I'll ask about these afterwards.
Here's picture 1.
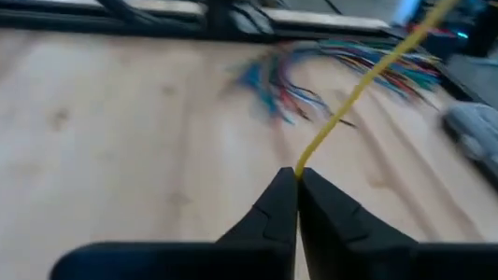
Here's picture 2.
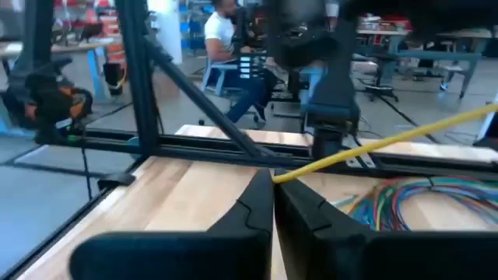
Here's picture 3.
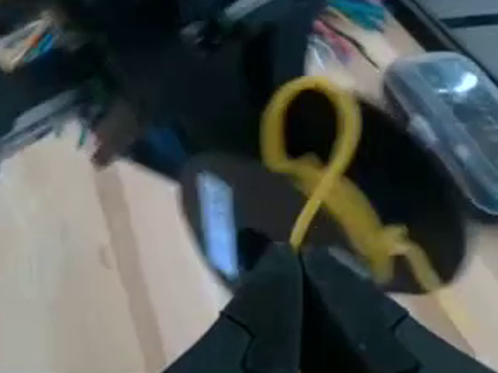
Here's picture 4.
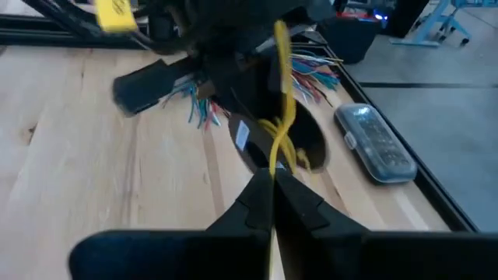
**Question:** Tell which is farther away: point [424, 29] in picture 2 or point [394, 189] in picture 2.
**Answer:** Point [394, 189] in picture 2.

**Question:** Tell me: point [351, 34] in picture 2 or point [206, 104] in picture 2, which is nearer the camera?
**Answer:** That would be point [351, 34] in picture 2.

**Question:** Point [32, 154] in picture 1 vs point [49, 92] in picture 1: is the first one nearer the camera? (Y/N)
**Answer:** Y

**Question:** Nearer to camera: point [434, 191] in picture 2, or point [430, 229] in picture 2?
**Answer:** Point [430, 229] in picture 2 is closer.

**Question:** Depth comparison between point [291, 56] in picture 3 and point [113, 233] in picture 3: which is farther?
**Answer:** Point [113, 233] in picture 3.

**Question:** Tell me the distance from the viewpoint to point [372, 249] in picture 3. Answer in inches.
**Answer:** It's 5.3 in away.

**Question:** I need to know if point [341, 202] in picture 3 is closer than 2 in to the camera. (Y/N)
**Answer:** N

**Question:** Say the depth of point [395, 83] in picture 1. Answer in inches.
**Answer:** I'd estimate 18.3 in.

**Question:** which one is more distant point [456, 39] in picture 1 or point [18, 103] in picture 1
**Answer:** I'd go with point [456, 39] in picture 1.

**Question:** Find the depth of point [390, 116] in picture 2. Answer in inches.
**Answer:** The camera is 124.5 in from point [390, 116] in picture 2.

